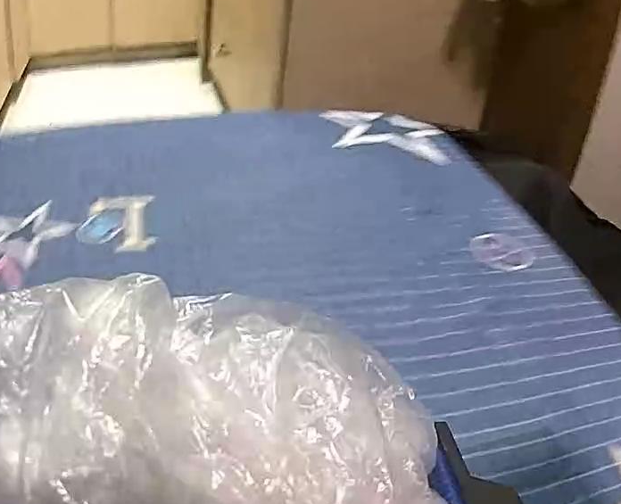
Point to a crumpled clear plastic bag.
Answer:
[158,489]

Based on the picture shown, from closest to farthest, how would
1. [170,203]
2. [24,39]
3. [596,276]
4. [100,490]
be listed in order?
1. [100,490]
2. [170,203]
3. [596,276]
4. [24,39]

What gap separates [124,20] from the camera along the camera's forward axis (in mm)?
2255

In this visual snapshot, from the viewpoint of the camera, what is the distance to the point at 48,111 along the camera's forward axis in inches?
72.41

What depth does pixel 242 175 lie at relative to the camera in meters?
0.432

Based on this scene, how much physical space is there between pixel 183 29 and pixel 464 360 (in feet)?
7.974

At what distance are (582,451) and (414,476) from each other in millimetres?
206

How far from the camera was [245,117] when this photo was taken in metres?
0.532

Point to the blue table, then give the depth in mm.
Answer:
(318, 220), 389 mm

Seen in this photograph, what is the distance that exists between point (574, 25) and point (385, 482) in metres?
1.107

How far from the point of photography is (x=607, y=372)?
29.0cm

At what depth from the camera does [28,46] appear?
85.58 inches

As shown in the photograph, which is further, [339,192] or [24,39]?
[24,39]

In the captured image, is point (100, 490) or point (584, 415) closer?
point (100, 490)

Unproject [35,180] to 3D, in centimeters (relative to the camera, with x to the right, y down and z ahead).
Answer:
(-22.3, -6.1, 40.4)

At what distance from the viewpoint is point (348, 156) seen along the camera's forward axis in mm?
479

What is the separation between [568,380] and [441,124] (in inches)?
41.60

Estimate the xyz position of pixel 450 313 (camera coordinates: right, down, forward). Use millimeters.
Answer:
(84, 36, 320)

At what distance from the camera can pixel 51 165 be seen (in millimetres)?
424
